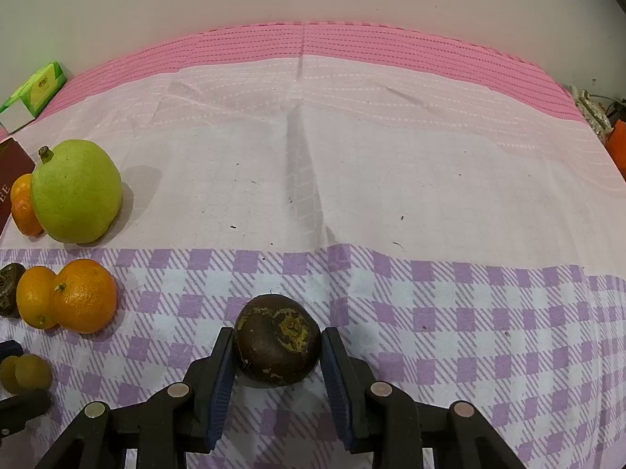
**Considering the gripper fingers open to 2 cm, is the dark round fruit @ (278, 338) too wide to fit between them?
A) Yes B) No**
A)

**I need the green guava at the dark round fruit @ (278, 338). Do I move it left or right in the picture?
A) right B) left**
A)

**To get to the orange @ (85, 292) in this view, which way must the dark round fruit @ (278, 338) slide, left or right?
A) left B) right**
A)

**In the image, is the orange @ (85, 292) up or down from the green guava?
A) down B) up**
A)

**Vertical direction only, in the image: which way is the green guava from the dark round fruit @ (278, 338), up or down?
A) down B) up**
B)

